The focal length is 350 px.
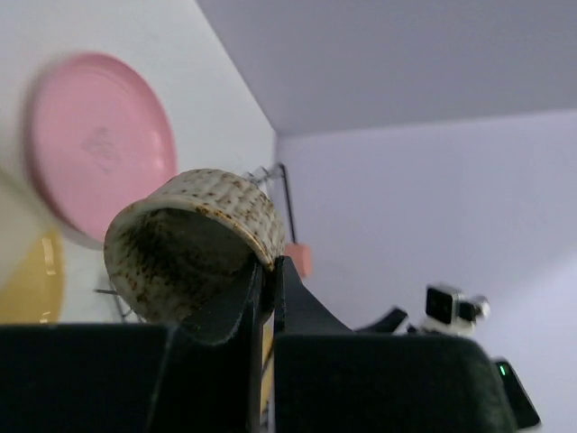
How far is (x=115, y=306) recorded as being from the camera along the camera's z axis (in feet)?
1.30

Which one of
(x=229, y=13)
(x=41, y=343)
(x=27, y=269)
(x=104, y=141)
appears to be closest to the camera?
(x=41, y=343)

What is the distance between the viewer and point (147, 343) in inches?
1.28

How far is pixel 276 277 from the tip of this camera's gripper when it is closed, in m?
0.04

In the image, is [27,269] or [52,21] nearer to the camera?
[27,269]

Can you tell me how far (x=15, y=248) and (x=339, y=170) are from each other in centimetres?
79.5

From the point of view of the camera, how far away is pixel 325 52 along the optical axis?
0.71 metres

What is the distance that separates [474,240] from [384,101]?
39.5cm

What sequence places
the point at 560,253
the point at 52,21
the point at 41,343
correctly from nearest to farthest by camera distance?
the point at 41,343 < the point at 52,21 < the point at 560,253

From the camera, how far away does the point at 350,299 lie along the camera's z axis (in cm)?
87.3

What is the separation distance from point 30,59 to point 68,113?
5.1 cm

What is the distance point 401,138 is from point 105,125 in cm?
76.8

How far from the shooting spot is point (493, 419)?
0.03m

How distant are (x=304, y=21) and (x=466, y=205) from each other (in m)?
0.57

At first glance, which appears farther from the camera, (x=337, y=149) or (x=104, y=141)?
(x=337, y=149)

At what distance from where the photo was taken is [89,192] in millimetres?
361

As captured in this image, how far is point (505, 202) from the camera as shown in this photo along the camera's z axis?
833mm

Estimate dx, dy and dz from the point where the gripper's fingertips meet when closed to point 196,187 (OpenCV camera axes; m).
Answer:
(-0.028, -0.030, -0.015)

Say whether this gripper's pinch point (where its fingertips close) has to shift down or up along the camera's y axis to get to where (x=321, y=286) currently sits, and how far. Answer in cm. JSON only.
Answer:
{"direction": "down", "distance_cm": 15.4}

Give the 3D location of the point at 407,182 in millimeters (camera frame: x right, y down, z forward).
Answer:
(313, -94, 912)

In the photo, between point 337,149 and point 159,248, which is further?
point 337,149

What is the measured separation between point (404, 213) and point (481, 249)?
0.20m

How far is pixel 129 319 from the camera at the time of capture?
1.360ft

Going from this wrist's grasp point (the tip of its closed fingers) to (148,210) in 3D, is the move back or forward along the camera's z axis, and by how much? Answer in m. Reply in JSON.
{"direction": "back", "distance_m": 0.022}

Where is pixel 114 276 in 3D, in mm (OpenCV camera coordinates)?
(-71, 24, 145)

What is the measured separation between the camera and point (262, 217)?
0.464 ft

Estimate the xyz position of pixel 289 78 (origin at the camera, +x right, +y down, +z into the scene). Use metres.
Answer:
(0.006, -0.313, 0.787)
